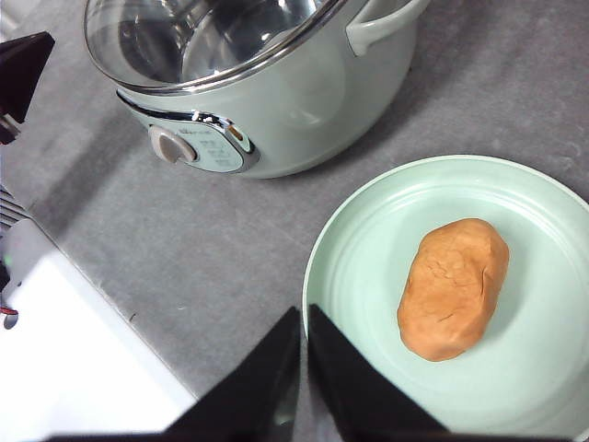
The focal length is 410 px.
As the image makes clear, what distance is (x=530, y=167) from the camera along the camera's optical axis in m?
0.30

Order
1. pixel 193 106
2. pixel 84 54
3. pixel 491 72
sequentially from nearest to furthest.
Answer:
pixel 193 106, pixel 491 72, pixel 84 54

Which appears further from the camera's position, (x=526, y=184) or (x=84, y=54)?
(x=84, y=54)

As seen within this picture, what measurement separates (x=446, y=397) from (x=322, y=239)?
132mm

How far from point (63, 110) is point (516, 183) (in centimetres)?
52.9

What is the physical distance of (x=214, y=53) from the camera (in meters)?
0.41

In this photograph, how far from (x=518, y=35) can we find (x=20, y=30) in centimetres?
71.4

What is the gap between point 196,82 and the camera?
26.2cm

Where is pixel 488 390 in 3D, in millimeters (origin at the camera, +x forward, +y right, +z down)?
(257, 114, 105)

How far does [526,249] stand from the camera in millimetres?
280

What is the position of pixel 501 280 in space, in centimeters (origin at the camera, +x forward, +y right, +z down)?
(24.6, 11.7, 3.6)

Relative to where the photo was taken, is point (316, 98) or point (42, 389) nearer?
point (316, 98)

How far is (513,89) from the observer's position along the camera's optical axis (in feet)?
1.09

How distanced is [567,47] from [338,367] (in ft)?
1.17

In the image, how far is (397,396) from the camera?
0.254 ft

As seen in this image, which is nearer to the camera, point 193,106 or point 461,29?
point 193,106

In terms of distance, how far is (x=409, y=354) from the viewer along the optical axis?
0.921 ft

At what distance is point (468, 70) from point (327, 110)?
5.70 inches

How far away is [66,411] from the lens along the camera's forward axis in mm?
361

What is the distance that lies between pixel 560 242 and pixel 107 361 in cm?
36.8

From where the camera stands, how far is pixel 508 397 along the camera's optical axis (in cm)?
25.1

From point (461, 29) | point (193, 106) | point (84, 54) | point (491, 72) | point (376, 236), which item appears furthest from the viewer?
point (84, 54)

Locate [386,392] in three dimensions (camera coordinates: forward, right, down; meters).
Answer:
(0.078, 0.016, 0.032)
